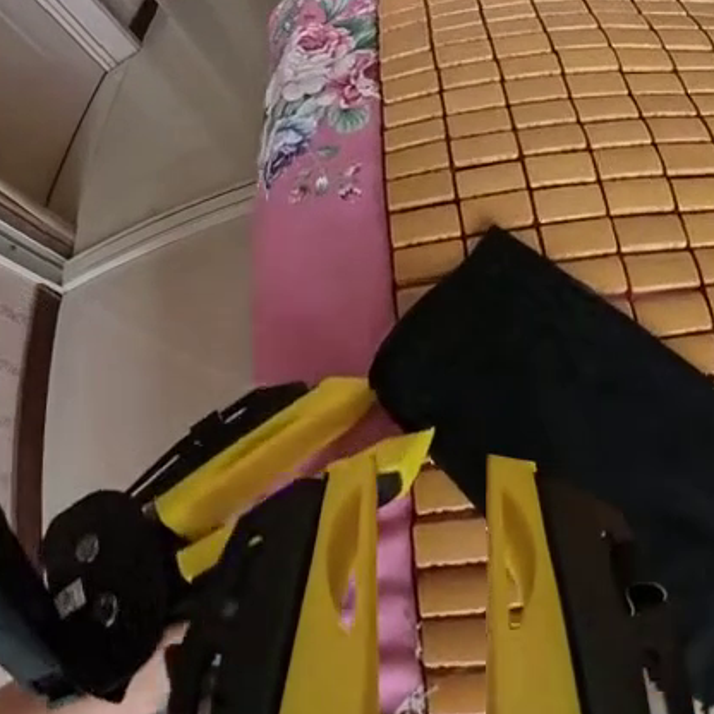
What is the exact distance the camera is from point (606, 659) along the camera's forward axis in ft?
0.183

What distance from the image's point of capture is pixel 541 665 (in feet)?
0.190

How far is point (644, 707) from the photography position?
47 mm

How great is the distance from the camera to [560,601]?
0.224 feet

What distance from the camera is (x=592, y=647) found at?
0.058 meters
